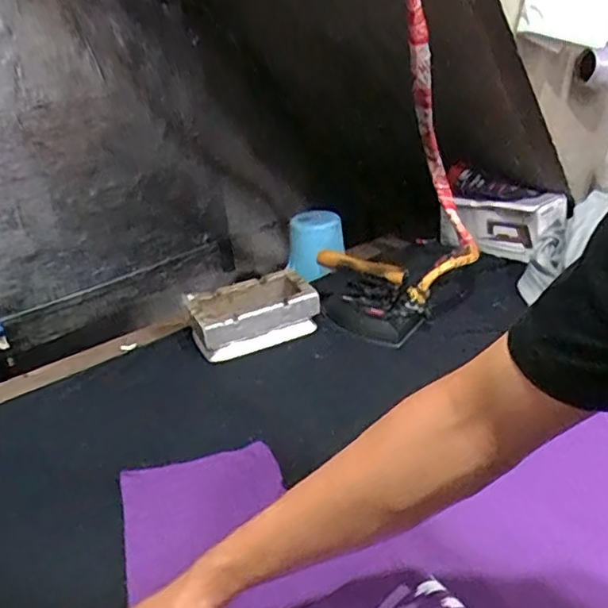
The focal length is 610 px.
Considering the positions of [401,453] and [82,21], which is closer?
[401,453]

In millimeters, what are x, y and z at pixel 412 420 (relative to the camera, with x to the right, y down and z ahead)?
(83, 89, 469)

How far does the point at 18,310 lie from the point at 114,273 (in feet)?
0.762

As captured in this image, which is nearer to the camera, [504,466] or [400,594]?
[504,466]

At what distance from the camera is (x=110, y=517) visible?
83.1cm

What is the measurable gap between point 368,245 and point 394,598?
3.223ft

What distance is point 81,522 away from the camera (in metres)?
0.825

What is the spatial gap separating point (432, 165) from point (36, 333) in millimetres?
923

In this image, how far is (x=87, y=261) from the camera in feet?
4.620

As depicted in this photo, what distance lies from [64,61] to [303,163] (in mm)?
708

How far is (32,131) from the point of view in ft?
4.017

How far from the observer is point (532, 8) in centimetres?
87.6

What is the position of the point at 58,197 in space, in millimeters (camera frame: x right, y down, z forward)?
(-526, -229, 1314)

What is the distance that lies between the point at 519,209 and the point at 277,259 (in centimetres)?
74.8

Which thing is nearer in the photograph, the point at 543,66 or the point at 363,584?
the point at 363,584

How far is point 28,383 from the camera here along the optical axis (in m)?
1.048

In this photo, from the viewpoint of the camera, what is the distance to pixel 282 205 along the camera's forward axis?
1.781 meters

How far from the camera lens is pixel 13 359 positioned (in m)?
1.342

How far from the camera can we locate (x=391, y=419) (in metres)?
0.479

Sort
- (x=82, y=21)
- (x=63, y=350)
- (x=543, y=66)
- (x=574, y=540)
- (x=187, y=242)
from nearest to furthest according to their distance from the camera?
(x=574, y=540) → (x=543, y=66) → (x=82, y=21) → (x=63, y=350) → (x=187, y=242)

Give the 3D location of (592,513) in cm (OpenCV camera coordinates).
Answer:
(32.4, 23.6, 68.8)

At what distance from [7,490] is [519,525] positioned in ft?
2.209

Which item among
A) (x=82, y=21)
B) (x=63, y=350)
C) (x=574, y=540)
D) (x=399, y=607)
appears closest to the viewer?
(x=399, y=607)
